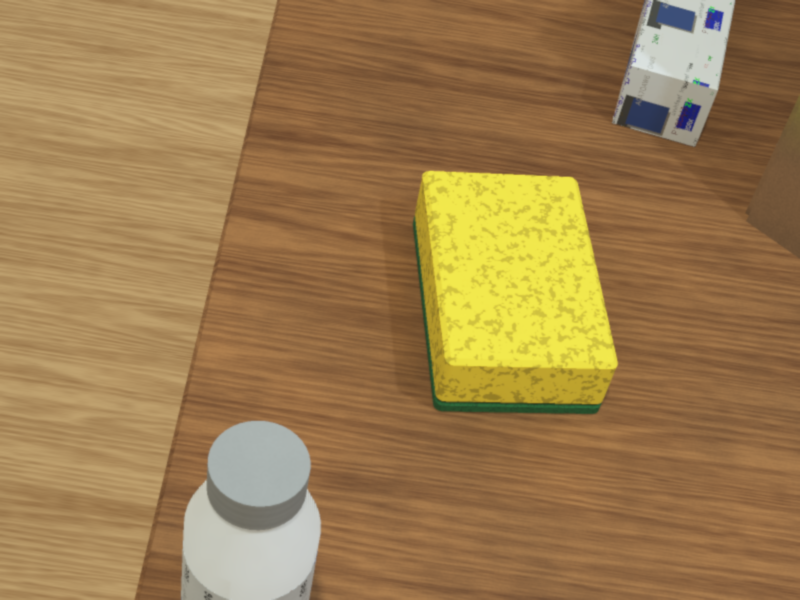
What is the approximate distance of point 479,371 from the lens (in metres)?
0.55

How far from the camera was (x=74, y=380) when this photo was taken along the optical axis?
4.518 ft

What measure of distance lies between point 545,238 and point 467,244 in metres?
0.04

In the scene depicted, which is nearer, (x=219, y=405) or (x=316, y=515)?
(x=316, y=515)

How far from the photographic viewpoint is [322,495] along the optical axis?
53.7 cm

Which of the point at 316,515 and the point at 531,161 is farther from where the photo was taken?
the point at 531,161

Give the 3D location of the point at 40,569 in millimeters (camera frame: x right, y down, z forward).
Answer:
(-318, 238, 1240)

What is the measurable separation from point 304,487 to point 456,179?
0.23 metres

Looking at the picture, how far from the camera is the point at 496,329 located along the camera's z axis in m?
0.56

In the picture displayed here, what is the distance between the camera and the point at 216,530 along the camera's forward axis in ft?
1.37

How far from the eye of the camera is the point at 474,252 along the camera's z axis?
1.918ft

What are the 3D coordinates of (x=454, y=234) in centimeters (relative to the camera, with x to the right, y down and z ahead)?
(2.3, -2.8, 59.0)

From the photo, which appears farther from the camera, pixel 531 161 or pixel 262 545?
pixel 531 161

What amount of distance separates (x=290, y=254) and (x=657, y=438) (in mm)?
176

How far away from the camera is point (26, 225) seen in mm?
1499

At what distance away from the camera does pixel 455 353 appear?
0.55 m

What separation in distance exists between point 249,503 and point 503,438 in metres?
0.18
